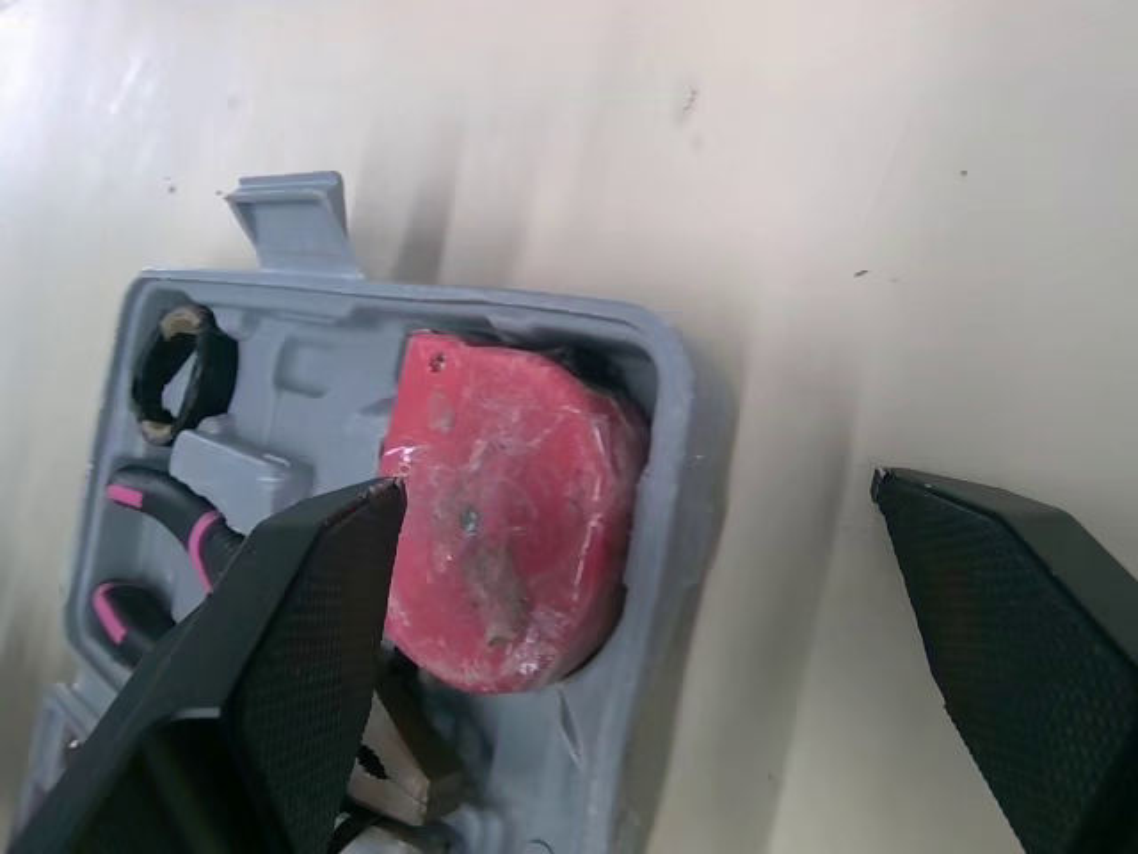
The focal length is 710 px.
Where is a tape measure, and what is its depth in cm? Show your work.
Location: (507, 536)
Endpoints: (471, 690), (532, 353)
Size in the image = sqrt((532 - 471)^2 + (690 - 353)^2) = 342 px
Physical size ≈ 5.6 cm
Depth = focal length * physical size / size in the image = 710 * 5.6 / 342 = 11.6 cm
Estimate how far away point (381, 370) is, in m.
0.148
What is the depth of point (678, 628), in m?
0.111
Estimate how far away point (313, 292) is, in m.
0.156
